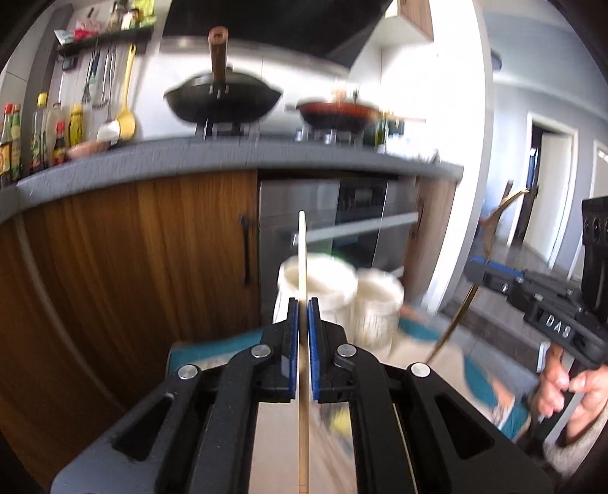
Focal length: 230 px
distance from camera to the spot at pixel (316, 331): 8.9 centimeters
the spot at pixel (128, 111) depth value: 55.3 centimeters
spatial distance the spot at pixel (128, 111) to the spot at pixel (301, 201): 73.3 centimeters
viewer distance to the spot at pixel (125, 145): 61.4 centimeters
the spot at pixel (449, 252) vs the spot at pixel (301, 201) depth delta: 57.7 centimeters
